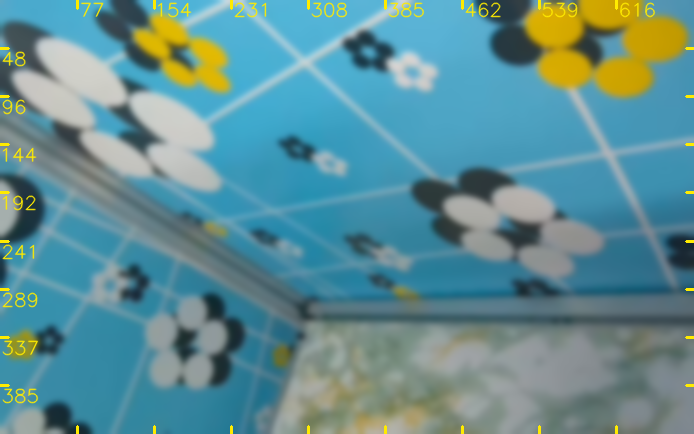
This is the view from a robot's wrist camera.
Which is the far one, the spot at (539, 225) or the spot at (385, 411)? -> the spot at (385, 411)
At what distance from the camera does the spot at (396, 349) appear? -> 28.2 in
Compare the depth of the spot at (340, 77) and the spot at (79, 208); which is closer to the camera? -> the spot at (340, 77)
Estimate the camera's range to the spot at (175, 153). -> 26.2 in
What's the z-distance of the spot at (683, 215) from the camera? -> 17.3 in
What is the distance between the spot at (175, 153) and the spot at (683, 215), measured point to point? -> 19.9 in
